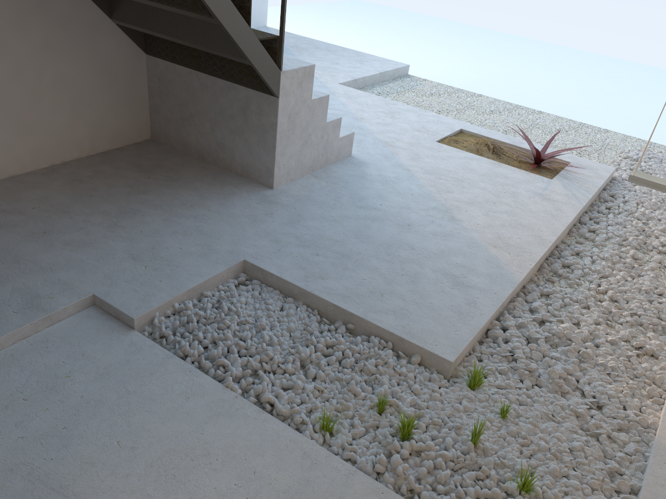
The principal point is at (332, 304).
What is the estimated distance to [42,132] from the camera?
347 cm

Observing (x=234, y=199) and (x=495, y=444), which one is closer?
(x=495, y=444)

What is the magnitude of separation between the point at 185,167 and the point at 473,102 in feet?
13.0

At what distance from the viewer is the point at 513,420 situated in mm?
2328

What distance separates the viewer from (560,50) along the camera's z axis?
46.0 feet

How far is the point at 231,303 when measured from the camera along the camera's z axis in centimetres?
278

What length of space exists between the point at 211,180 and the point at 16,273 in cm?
143

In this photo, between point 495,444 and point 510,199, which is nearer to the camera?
point 495,444

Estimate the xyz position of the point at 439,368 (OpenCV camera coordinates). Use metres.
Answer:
(0.47, 0.28, 2.54)

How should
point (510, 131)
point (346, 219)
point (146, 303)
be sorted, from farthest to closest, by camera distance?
point (510, 131), point (346, 219), point (146, 303)

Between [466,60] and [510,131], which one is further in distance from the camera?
[466,60]

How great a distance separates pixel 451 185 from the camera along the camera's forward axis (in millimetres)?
4122

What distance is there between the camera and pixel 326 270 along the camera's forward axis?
2.97 metres

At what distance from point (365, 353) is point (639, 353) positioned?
1.43m

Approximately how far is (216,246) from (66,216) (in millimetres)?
851

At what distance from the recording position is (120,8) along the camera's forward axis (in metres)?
3.43

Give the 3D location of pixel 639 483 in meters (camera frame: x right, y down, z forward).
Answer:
(1.16, 0.68, 2.16)

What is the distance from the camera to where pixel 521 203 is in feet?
13.1

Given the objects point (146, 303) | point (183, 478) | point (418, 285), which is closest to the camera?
point (183, 478)

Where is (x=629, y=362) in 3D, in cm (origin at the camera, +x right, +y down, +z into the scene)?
(142, 28, 276)

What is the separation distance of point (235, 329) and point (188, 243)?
71 cm

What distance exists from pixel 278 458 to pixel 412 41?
1254cm

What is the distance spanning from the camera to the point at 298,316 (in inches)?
109
